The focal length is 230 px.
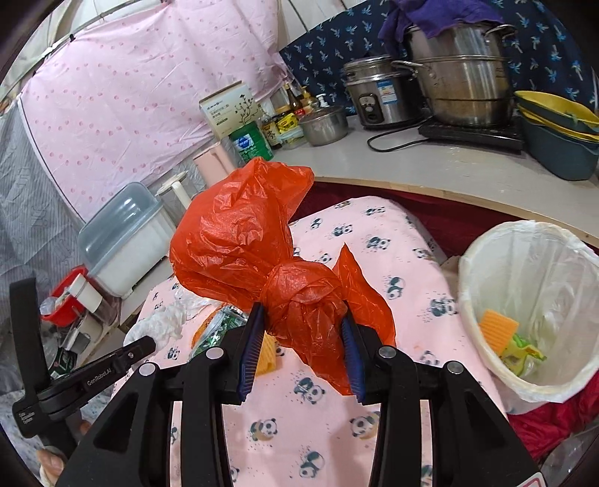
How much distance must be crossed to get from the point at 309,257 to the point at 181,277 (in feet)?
0.92

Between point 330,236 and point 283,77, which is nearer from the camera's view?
point 330,236

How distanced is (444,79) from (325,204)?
54.2 centimetres

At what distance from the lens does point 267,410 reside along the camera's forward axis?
221mm

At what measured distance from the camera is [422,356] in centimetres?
19.5

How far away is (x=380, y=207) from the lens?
1.337 ft

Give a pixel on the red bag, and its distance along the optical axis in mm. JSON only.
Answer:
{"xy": [262, 240], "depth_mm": 120}

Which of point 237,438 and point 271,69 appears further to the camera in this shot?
point 271,69

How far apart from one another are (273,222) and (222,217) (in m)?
0.03

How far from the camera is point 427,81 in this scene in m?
0.37

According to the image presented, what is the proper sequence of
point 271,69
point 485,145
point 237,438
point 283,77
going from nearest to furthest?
point 237,438
point 485,145
point 271,69
point 283,77

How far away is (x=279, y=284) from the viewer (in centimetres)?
11.2

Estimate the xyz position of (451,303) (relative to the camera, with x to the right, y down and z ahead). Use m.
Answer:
(0.170, 0.058, 0.219)

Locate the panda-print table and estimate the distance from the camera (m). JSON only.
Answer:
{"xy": [378, 240], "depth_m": 0.346}

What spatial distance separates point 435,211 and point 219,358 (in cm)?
52.4

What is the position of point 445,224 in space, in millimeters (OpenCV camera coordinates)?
(342, -64, 472)

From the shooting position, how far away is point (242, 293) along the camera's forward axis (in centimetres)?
12.9

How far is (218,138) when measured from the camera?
80.8 cm

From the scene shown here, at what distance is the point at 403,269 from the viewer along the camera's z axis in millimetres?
284
